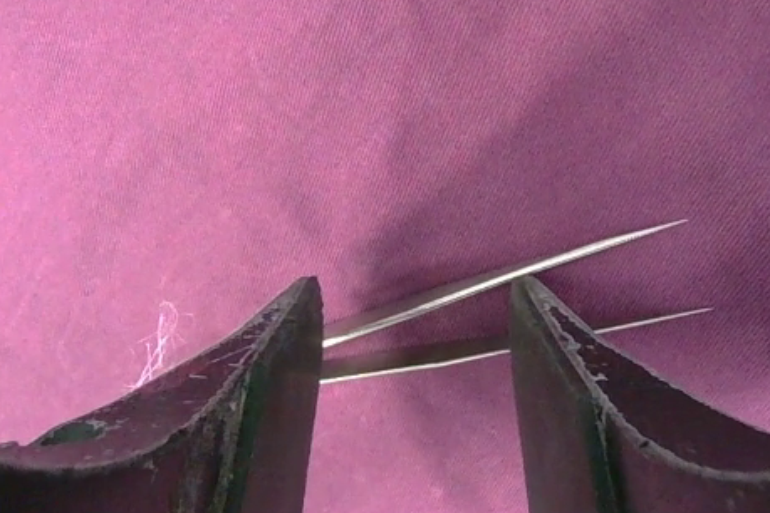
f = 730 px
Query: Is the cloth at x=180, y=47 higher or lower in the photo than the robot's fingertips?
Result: Higher.
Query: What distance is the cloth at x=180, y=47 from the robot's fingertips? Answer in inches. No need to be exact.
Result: About 3 inches.
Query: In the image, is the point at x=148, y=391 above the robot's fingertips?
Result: No.
